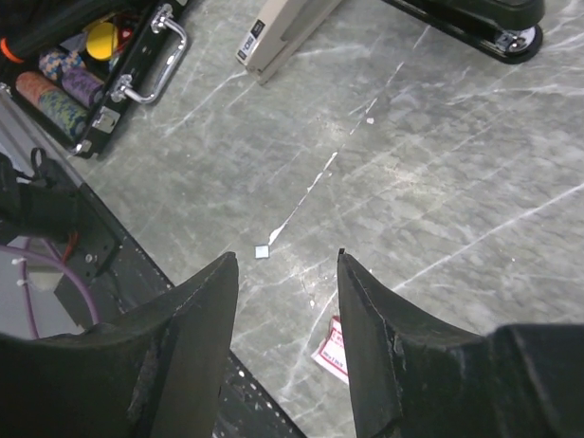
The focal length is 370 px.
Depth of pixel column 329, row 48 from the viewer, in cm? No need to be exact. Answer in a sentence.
In camera coordinates, pixel column 329, row 48 has a depth of 37 centimeters.
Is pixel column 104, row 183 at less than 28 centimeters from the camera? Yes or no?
no
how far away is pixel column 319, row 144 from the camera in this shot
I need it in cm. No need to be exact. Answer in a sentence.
Relative to the camera, pixel column 319, row 144 sits at a depth of 36 centimeters.
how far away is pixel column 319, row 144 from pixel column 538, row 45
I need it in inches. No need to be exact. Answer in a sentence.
The distance separating pixel column 538, row 45 and pixel column 319, row 144 is roughly 8 inches.
